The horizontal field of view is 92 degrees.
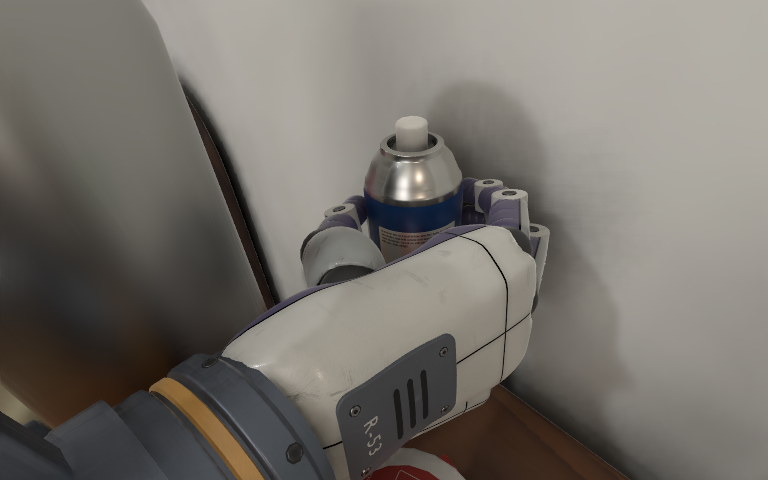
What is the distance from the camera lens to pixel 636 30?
13.8 centimetres

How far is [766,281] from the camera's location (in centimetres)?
14.3

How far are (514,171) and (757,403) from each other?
0.15 metres

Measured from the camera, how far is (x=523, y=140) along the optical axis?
0.19 m

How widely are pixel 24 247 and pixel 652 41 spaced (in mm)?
199

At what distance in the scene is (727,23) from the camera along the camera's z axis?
0.12m

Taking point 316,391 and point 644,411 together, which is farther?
point 644,411

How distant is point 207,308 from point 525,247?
0.355 ft

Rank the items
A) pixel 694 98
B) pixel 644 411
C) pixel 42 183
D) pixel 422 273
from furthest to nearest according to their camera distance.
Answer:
1. pixel 644 411
2. pixel 694 98
3. pixel 422 273
4. pixel 42 183

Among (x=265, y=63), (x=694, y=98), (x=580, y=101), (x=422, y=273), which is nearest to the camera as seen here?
(x=422, y=273)

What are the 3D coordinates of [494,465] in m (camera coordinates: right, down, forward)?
(0.069, 0.141, 0.234)

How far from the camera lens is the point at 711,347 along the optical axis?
6.64 inches

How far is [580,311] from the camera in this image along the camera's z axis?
0.21 meters

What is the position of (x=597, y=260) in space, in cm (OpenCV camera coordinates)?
(11.0, 1.1, 19.2)

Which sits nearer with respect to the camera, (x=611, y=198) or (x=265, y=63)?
(x=611, y=198)

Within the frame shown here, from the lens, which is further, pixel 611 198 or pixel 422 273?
pixel 611 198

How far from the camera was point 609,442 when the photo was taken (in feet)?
0.80

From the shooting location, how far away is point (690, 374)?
18.2 centimetres

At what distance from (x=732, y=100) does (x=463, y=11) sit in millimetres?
118

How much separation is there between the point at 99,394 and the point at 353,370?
0.08 m

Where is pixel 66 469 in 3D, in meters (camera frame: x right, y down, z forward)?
(-0.054, 0.039, 0.064)

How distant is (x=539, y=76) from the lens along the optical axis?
172 millimetres
